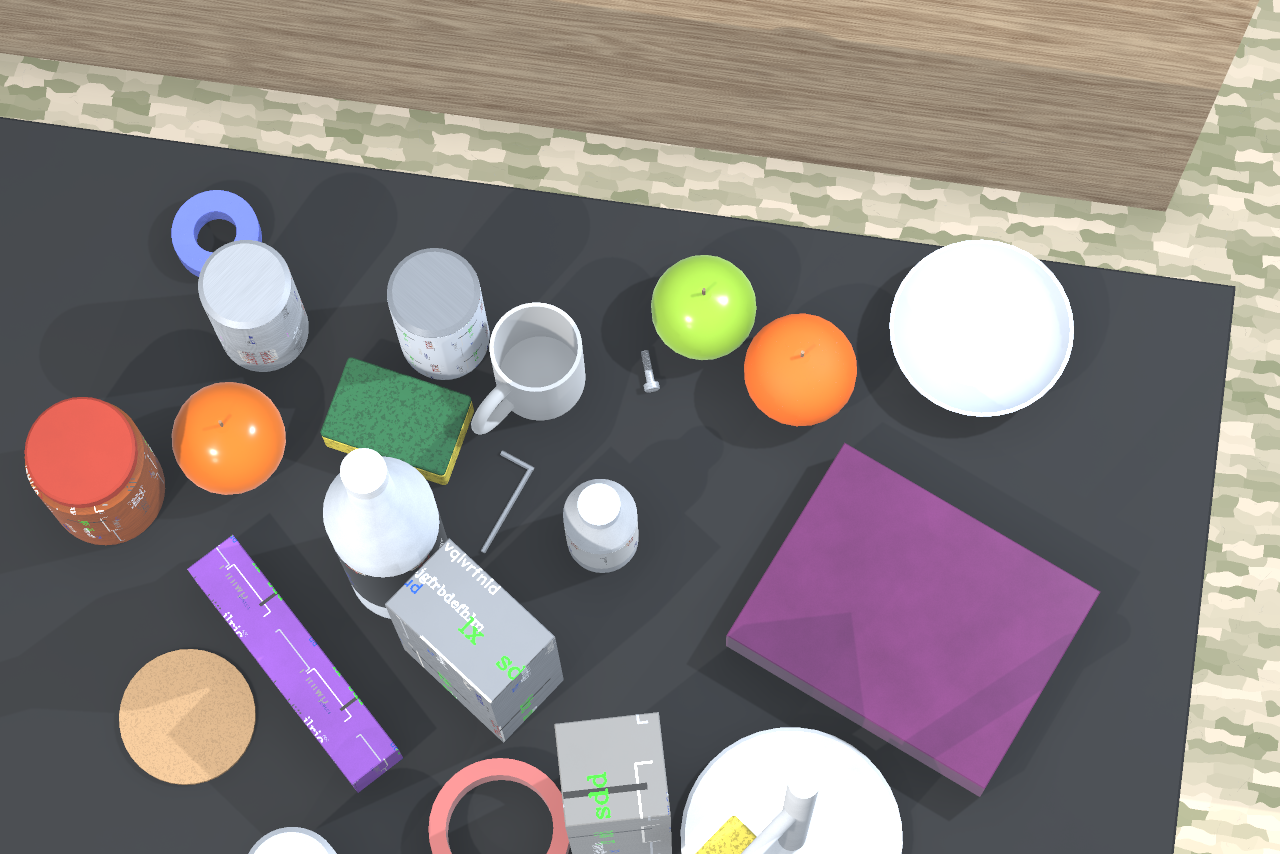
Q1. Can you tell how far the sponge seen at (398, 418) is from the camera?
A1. About 2.45 m

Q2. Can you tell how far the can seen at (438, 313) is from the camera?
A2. About 2.38 m

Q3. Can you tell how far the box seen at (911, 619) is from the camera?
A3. About 2.40 m

